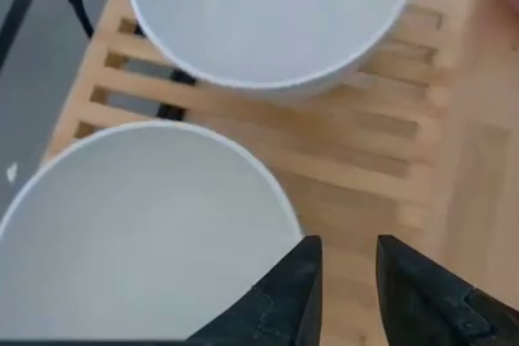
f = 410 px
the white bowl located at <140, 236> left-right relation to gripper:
left
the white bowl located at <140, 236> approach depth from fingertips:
8.7cm
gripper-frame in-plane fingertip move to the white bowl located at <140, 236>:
left 10.1cm, down 4.0cm
